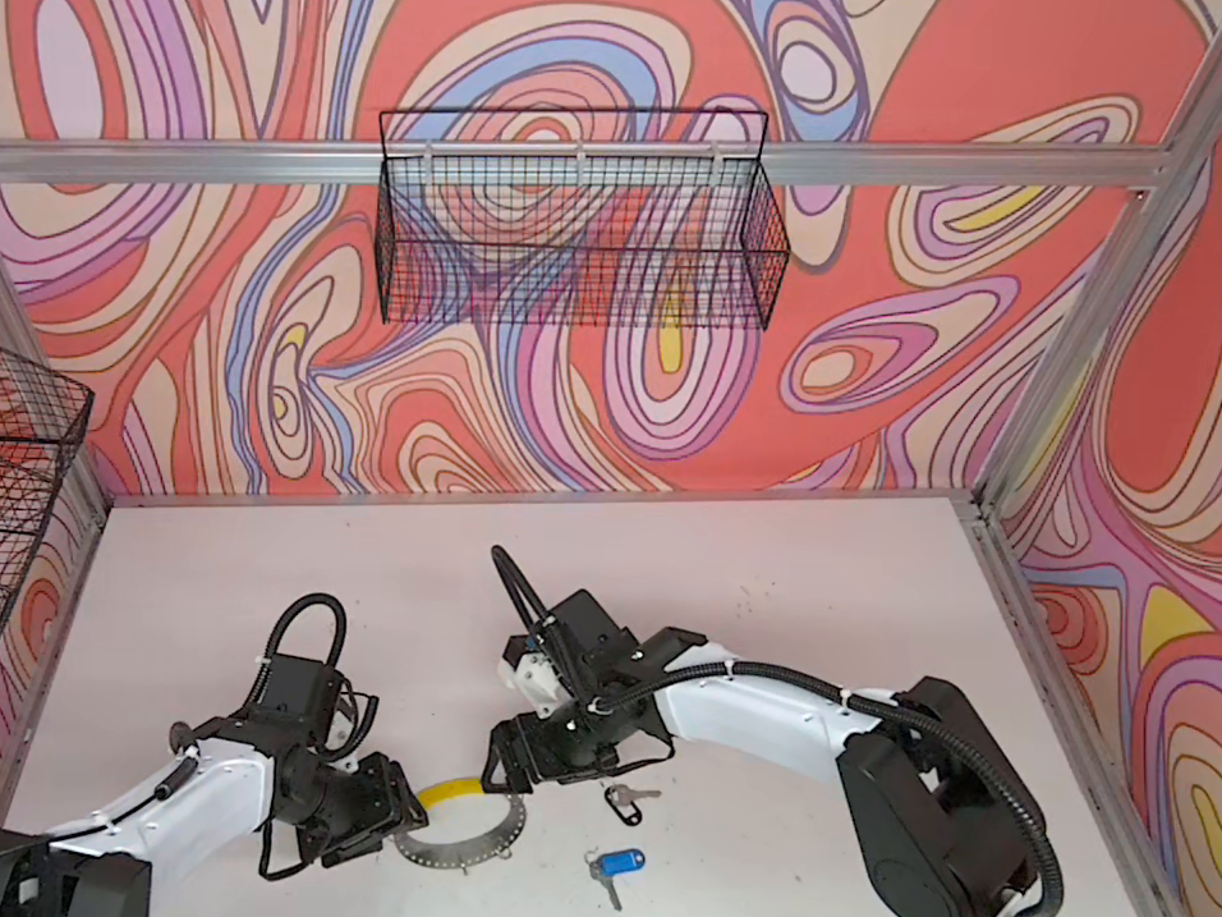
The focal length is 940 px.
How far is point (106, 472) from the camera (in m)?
1.238
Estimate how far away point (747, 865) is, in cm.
92.2
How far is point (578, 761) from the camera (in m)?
0.842
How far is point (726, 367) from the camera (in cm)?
115.0
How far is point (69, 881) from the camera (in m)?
0.486
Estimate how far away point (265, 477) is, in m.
1.251
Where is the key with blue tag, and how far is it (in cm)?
(629, 861), 91.9 cm
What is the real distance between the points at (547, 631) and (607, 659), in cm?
6.1
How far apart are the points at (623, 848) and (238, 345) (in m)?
0.719
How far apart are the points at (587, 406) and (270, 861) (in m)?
0.698
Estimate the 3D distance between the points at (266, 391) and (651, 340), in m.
0.474
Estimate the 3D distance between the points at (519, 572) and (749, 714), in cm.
25.1
